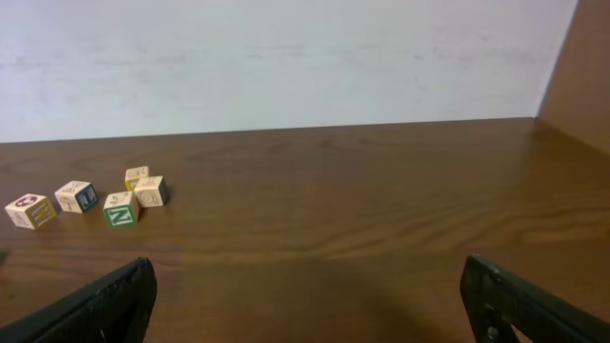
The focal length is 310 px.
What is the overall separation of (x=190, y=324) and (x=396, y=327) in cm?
17.5

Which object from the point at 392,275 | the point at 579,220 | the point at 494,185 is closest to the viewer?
the point at 392,275

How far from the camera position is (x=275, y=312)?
0.891 ft

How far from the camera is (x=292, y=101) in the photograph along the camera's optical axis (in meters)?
0.59

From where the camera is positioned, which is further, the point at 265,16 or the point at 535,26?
the point at 535,26

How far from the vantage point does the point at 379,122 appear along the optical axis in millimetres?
621

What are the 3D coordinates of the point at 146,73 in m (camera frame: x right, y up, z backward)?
(-0.275, 0.170, -0.543)

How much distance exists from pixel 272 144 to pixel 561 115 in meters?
0.56

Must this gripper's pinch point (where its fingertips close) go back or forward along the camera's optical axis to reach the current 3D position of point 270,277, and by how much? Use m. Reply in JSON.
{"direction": "forward", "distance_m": 0.210}

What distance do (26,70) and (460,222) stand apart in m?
0.72

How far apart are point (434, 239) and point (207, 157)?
367mm

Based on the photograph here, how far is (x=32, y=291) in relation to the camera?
294 millimetres

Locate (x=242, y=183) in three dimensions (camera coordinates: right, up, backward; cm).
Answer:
(-8.6, -1.9, -44.9)

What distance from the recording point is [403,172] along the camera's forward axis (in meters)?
0.47

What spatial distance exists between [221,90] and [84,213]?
0.30 m

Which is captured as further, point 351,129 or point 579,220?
point 351,129

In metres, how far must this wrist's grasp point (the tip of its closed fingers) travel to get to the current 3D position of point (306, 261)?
0.23

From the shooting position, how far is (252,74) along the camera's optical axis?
0.56m

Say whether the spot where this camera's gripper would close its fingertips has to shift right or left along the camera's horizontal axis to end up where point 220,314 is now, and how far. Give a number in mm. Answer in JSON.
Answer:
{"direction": "left", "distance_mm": 71}

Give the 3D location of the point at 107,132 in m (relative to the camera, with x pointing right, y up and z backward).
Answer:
(-0.375, 0.072, -0.591)

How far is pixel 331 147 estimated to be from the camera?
54.5 cm

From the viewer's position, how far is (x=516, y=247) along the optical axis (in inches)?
13.15

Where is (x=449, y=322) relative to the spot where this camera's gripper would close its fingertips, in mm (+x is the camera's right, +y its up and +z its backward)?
(125, -95, -166)

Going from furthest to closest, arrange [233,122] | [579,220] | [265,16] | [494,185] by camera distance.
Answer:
[233,122] > [265,16] > [494,185] > [579,220]

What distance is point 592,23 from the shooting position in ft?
1.74

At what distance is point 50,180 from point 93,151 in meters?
0.09

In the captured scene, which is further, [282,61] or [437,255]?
[282,61]
